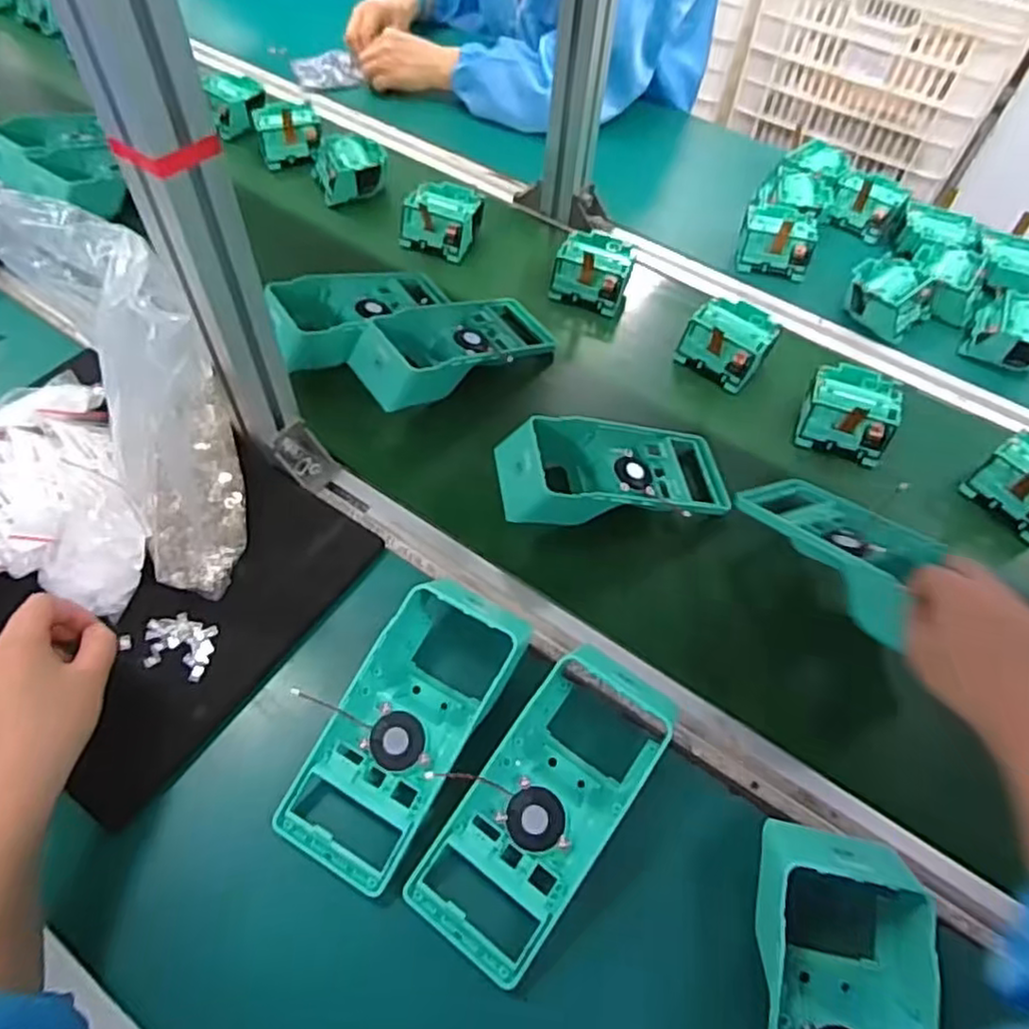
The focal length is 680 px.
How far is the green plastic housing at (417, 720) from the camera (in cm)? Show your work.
Endpoints: (477, 595), (318, 864)
True size ≈ 19.7 cm
Apparent size = √((477 - 318)² + (864 - 595)²) = 312 px
Depth = focal length · true size / apparent size = 680 · 19.7 / 312 = 42.9 cm
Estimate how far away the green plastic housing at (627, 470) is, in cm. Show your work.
Endpoints: (495, 470), (718, 470)
True size ≈ 18.4 cm
Apparent size = 718 - 495 = 223 px
Depth = focal length · true size / apparent size = 680 · 18.4 / 223 = 56.1 cm
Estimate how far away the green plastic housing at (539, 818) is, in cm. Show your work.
Endpoints: (634, 675), (453, 947)
True size ≈ 19.5 cm
Apparent size = √((634 - 453)² + (947 - 675)²) = 327 px
Depth = focal length · true size / apparent size = 680 · 19.5 / 327 = 40.6 cm
